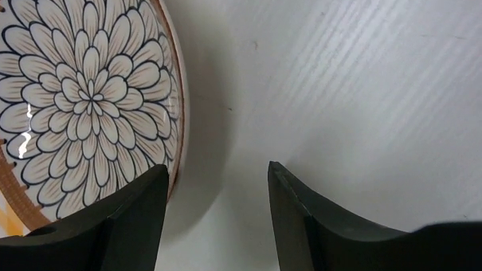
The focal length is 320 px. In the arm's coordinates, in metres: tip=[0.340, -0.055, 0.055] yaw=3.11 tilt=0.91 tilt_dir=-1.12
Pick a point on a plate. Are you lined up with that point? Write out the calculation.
Plate: pixel (80, 88)
Where the gripper would land if lowered straight down: (246, 158)
Offset right in the image: about -0.128 m
Offset up in the image: about 0.042 m
Image right, in the arm's axes = (cos(yaw), sin(yaw)) = (cos(3.11), sin(3.11)) = (-1.000, 0.032)
Image up, in the arm's axes = (-sin(yaw), cos(yaw)) = (-0.032, -1.000)
Move = offset right * image right + offset up * image up = -0.128 * (-1.000, 0.032) + 0.042 * (-0.032, -1.000) = (0.127, -0.046) m
Goal = tip + move = (0.340, -0.055) + (0.127, -0.046) = (0.467, -0.101) m
Distance to move = sqrt(0.127^2 + (-0.046)^2) = 0.135 m
Lined up (within 0.02 m)? 0.135 >= 0.02, so no
